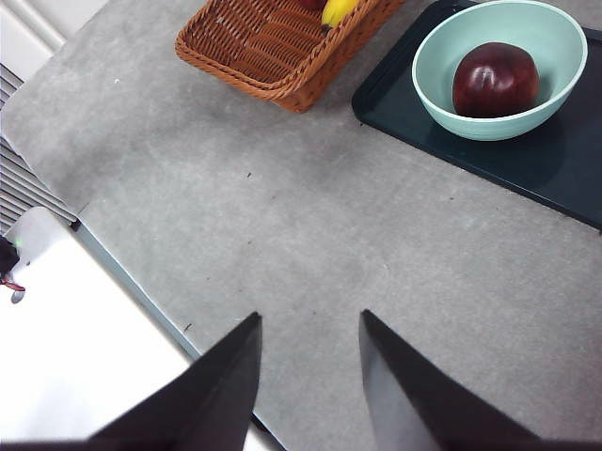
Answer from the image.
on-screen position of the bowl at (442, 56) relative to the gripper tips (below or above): above
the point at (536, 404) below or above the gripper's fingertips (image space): below
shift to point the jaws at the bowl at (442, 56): right by 11cm; up by 7cm
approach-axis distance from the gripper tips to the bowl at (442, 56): 29cm
